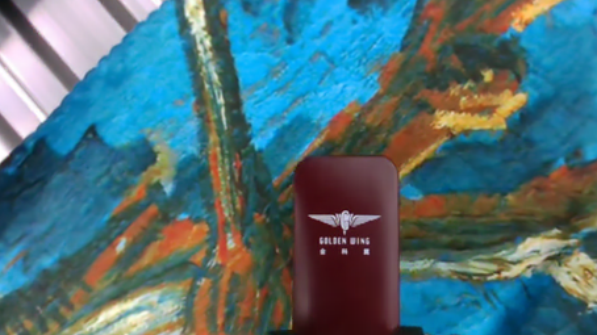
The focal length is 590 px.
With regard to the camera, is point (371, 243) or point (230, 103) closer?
point (371, 243)

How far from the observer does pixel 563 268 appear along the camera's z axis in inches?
11.25

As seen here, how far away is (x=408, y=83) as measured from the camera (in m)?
0.289

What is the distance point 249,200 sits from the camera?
0.294 meters

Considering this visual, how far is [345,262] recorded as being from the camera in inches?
7.01

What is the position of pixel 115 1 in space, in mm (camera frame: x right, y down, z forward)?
(-88, -80, 300)

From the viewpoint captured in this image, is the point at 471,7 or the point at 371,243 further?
the point at 471,7

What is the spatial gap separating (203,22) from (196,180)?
0.076 m

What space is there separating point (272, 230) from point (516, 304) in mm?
126

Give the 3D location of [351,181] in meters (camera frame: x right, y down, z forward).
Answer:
(0.016, 0.004, 0.180)

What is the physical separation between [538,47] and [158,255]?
0.212 m

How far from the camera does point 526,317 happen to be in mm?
286

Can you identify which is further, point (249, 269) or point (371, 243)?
point (249, 269)

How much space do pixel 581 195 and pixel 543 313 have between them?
0.203ft

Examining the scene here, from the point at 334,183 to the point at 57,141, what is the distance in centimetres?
16.6

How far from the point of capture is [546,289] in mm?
286

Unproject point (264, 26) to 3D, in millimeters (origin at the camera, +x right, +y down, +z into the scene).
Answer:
(-16, -68, 293)

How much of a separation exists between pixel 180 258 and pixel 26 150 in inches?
3.37

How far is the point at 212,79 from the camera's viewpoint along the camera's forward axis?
295 mm

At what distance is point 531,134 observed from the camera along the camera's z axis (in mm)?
286

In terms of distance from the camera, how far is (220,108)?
295mm
